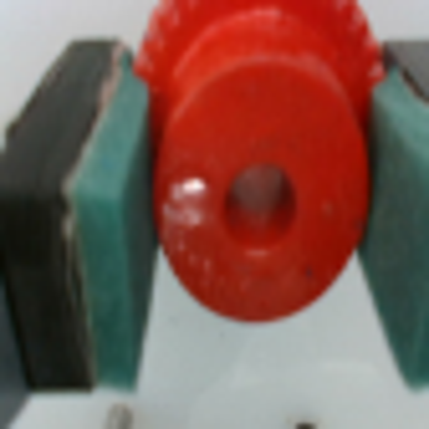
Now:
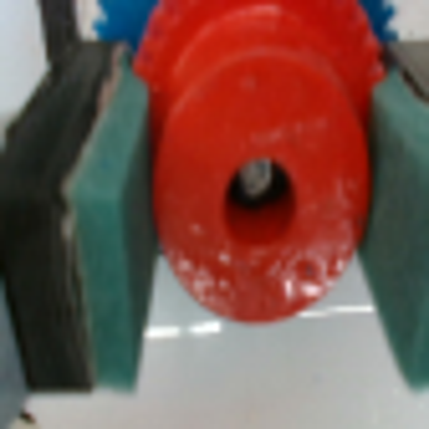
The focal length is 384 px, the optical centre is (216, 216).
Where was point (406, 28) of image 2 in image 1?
out of view
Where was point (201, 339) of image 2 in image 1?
out of view
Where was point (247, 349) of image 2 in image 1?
out of view
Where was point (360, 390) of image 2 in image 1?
out of view
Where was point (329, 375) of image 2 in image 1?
out of view
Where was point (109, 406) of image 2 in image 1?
out of view
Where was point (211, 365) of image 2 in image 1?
out of view
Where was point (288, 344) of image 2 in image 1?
out of view
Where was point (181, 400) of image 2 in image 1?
out of view
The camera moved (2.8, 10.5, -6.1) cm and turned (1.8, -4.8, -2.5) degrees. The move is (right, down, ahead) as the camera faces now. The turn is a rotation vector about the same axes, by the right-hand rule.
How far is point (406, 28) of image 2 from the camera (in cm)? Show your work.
In image 1: out of view, so can't triangulate
Depth by eye ≈ 29.5 cm
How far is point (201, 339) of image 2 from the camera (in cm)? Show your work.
In image 1: out of view, so can't triangulate
Depth by eye ≈ 32.4 cm
